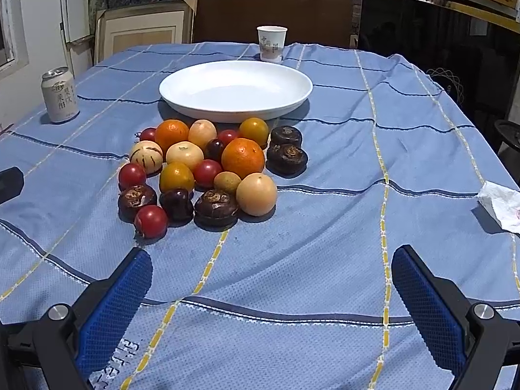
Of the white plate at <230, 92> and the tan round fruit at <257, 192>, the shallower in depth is the tan round fruit.
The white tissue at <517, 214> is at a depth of 10 inches.
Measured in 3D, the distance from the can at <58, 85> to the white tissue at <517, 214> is 27 inches.
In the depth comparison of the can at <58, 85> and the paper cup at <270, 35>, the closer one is the can.
